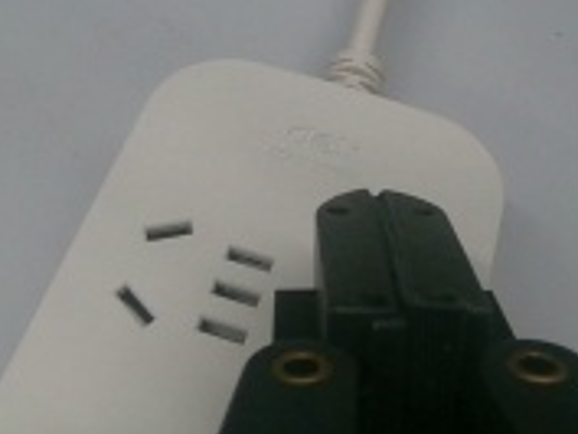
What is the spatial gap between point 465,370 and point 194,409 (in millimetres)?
47

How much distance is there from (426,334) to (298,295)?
0.074 ft

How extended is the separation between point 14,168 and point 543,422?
0.424ft

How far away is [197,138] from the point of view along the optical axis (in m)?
0.125

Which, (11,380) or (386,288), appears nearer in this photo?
(386,288)

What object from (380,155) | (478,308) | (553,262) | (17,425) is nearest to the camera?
(478,308)

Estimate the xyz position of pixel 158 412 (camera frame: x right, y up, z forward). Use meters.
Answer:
(-0.019, -0.028, 0.103)

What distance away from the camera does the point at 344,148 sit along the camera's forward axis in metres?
0.126

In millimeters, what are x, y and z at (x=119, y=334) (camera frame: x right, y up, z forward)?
(-26, -18, 108)

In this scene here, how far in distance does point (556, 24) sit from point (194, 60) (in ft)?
0.315

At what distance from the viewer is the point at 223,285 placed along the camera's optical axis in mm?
112

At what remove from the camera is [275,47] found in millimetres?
177

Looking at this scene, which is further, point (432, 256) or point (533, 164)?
point (533, 164)

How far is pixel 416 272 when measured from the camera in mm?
76

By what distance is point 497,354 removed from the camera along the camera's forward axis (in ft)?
0.228

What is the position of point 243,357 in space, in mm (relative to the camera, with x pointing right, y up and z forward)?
(-7, -21, 106)

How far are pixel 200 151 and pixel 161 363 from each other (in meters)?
0.038

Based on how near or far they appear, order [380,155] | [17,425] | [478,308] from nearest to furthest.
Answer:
[478,308] < [17,425] < [380,155]

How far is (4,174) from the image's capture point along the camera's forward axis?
155 millimetres

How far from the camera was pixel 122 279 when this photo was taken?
0.112m

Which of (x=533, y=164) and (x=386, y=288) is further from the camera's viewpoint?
(x=533, y=164)

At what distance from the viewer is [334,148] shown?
4.95 inches

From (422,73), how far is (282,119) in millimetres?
62
